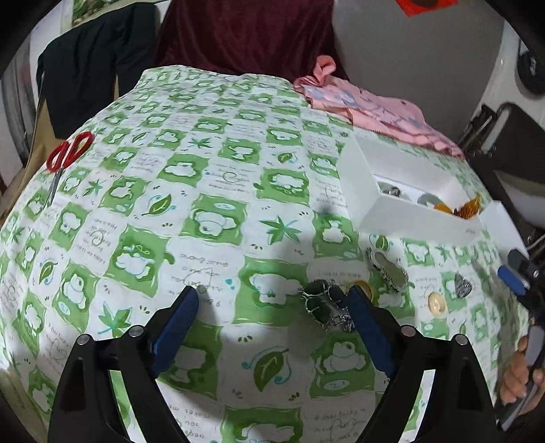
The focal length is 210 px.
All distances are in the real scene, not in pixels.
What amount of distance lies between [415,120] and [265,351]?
0.644 m

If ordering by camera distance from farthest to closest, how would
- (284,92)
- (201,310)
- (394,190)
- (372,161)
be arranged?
(284,92), (372,161), (394,190), (201,310)

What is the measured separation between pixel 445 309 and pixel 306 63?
1.779 feet

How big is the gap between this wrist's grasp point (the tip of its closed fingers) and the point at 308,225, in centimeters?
5.8

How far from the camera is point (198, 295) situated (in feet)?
0.378

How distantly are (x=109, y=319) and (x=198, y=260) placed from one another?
0.073 metres

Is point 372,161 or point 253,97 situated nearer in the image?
point 372,161

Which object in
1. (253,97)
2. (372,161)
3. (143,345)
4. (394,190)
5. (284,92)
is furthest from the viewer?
(284,92)

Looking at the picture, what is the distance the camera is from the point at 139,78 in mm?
417

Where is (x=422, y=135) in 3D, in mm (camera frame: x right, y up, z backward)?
(329, 213, -342)

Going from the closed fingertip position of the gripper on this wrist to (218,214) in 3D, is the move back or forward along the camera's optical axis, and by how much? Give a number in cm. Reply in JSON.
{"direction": "forward", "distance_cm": 2.2}

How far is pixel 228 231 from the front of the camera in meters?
0.146

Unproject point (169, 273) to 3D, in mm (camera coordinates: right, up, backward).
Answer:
(-66, -26, -119)

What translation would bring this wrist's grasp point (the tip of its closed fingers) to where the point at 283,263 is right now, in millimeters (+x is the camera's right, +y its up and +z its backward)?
(7, 14, -8)

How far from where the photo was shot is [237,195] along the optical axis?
0.168 metres

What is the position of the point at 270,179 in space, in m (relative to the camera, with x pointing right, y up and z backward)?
(-0.002, 0.048, -0.186)

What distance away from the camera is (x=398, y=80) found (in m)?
0.516

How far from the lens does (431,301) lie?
0.454 feet

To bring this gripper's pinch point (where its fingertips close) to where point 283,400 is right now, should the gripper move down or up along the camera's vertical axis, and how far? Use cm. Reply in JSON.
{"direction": "down", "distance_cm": 5.7}

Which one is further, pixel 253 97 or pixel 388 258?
pixel 253 97

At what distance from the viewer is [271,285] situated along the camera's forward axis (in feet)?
0.420

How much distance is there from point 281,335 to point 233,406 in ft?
0.167

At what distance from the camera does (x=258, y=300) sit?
121mm

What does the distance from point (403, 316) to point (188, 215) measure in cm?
18.0

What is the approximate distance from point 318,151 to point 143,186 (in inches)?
7.60

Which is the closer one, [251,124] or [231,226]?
[231,226]

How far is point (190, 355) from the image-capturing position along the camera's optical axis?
0.094 metres
